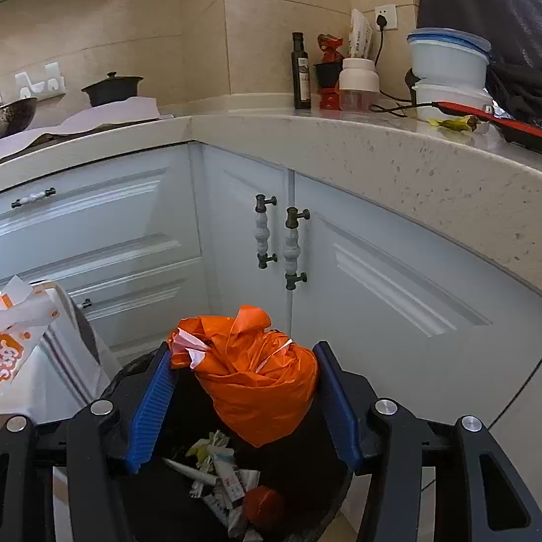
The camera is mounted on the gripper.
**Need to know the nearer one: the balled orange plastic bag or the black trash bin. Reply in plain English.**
The nearer to the camera, of the balled orange plastic bag and the black trash bin, is the balled orange plastic bag.

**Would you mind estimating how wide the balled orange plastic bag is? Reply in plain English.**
The physical width of the balled orange plastic bag comes out to 1.3 inches.

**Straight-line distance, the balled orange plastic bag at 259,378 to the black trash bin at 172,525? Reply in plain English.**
The 3D distance between the balled orange plastic bag at 259,378 and the black trash bin at 172,525 comes to 13.1 inches.

